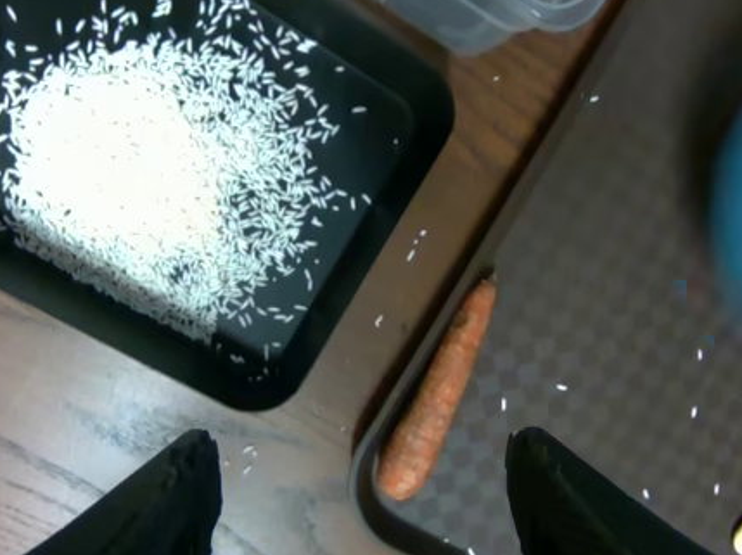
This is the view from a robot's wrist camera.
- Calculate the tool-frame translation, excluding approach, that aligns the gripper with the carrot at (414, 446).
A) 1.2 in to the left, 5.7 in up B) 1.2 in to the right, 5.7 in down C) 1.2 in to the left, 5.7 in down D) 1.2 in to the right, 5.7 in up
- B
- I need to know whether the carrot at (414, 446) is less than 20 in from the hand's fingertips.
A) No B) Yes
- B
